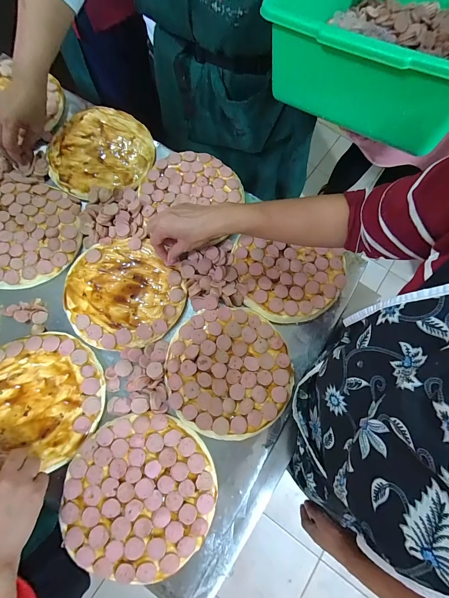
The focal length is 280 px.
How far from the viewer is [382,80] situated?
35.8 cm

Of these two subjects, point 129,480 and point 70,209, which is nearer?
point 129,480

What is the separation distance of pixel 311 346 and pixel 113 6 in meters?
0.942

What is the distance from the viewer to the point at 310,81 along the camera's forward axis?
41.3cm

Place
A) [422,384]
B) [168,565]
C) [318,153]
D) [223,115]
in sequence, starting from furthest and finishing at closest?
1. [318,153]
2. [223,115]
3. [168,565]
4. [422,384]

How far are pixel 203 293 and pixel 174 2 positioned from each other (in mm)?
449

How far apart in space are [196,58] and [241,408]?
2.004ft

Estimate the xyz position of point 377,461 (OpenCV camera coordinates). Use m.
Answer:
(0.117, 0.124, 0.215)

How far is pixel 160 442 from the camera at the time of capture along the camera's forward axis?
404mm

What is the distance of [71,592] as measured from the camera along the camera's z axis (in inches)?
17.08

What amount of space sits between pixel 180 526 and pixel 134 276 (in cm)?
37.3

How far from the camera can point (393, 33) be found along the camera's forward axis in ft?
1.574

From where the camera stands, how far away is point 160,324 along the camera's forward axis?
0.462m

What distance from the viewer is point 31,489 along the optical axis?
0.328 meters

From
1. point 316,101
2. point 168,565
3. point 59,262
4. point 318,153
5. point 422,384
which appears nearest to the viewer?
point 422,384

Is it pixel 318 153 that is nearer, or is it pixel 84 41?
pixel 84 41

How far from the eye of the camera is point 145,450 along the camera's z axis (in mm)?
400

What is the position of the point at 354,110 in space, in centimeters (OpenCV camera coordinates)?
(18.9, -27.4, 41.0)

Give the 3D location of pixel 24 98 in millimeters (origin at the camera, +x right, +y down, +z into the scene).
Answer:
(-344, -345, 484)

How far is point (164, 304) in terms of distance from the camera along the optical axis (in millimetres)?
469

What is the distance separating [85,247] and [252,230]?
1.021ft

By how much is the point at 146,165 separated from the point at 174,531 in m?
0.609
